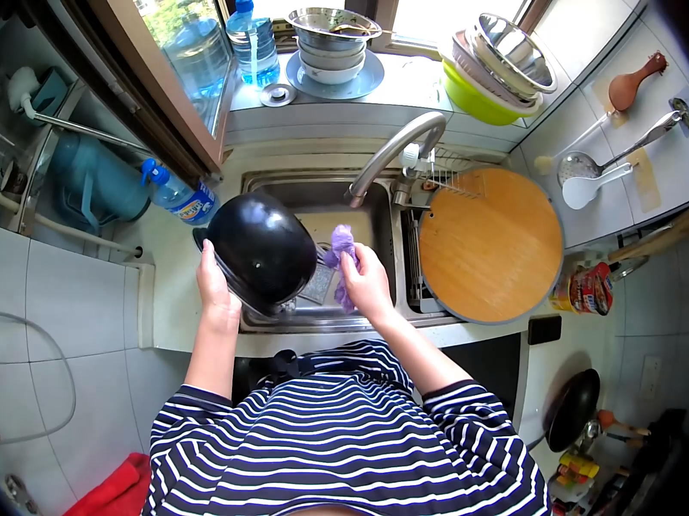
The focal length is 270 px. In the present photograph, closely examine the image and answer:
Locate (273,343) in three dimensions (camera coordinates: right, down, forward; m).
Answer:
(-0.163, 0.204, 0.584)

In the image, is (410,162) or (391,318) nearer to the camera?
(391,318)

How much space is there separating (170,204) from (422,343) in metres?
0.564

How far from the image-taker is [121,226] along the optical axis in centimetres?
59.1

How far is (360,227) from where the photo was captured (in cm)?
83.3

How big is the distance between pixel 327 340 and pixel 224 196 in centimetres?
46.1

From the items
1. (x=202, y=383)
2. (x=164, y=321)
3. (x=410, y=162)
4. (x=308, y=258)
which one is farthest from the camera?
(x=164, y=321)

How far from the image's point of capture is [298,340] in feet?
1.907

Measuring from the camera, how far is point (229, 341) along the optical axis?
332 millimetres

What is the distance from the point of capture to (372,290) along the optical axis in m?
0.378

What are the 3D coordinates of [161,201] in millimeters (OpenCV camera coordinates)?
(-406, -126, 477)

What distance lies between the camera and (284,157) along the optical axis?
0.644 metres

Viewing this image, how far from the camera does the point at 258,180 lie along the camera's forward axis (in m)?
0.672

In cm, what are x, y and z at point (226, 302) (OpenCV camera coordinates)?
(-16.3, 6.3, 33.9)

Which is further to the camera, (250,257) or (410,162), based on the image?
(410,162)

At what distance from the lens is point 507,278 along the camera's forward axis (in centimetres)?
56.4

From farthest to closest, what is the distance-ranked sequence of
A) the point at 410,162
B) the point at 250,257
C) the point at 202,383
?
the point at 410,162 > the point at 250,257 > the point at 202,383

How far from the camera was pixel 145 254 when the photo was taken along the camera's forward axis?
1.907 ft

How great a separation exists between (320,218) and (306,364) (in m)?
0.517

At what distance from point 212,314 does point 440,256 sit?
0.554m

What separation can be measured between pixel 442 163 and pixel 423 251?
237 mm

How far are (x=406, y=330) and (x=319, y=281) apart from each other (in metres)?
0.486

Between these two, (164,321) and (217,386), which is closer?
(217,386)
